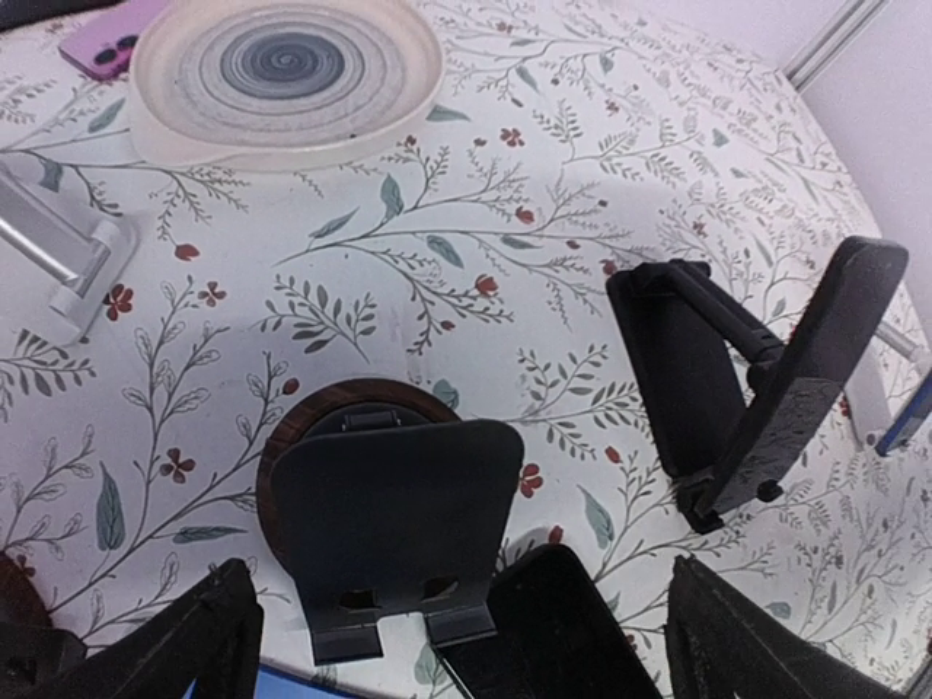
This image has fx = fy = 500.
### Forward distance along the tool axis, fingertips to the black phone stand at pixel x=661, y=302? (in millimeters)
183

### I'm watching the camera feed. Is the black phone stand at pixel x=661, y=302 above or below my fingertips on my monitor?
above

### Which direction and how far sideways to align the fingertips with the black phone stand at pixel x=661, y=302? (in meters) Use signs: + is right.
0.111

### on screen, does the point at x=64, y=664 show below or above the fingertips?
below

